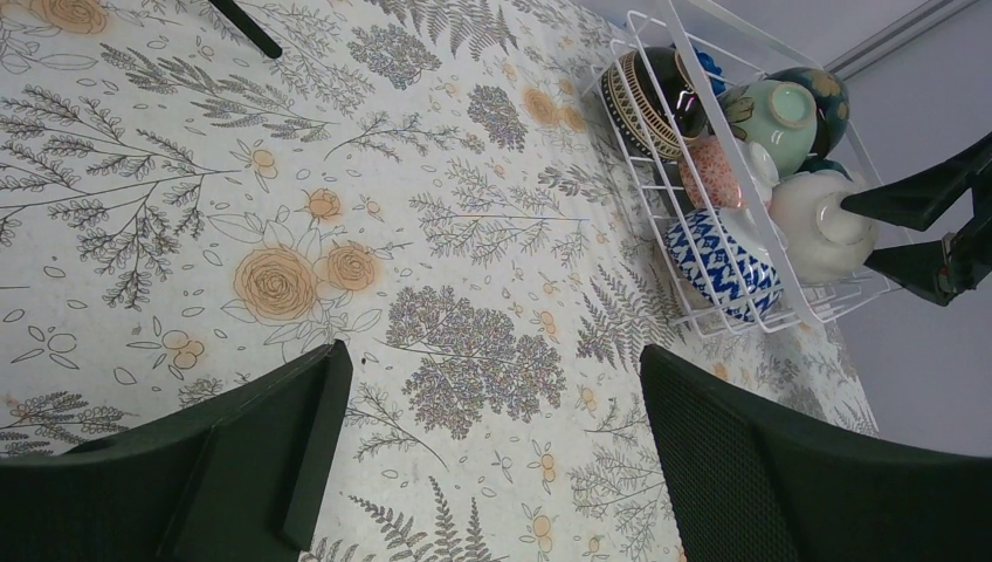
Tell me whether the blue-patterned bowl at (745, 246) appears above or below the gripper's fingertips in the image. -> The blue-patterned bowl at (745, 246) appears above the gripper's fingertips in the image.
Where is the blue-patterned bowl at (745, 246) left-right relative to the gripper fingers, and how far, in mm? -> The lateral shift required before the jaws line up with the blue-patterned bowl at (745, 246) is 201 mm to the right.
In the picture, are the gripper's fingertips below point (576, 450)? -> No.
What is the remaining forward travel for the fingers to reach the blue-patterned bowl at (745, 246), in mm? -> The blue-patterned bowl at (745, 246) lies ahead of the gripper tips, along the gripper axis, by 202 mm.
